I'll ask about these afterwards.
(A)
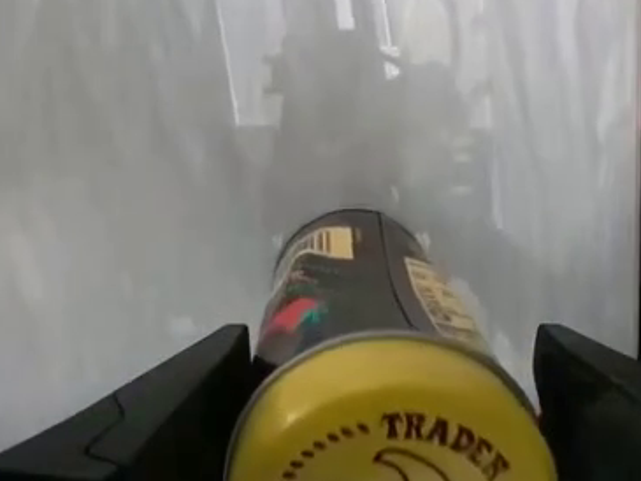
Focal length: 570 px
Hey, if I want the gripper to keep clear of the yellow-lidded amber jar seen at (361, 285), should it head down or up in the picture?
down
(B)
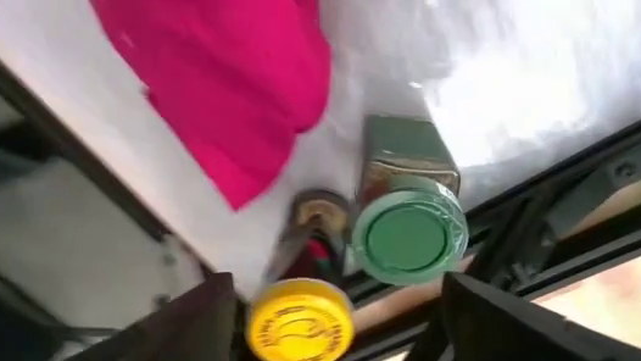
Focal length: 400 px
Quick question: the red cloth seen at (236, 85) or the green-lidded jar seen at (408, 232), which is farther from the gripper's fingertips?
red cloth
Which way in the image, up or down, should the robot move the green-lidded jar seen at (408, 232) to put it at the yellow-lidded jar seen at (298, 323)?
down
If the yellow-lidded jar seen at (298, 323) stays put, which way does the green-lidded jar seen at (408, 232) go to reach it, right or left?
left
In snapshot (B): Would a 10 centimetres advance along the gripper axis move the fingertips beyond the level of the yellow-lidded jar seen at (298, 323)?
Yes.
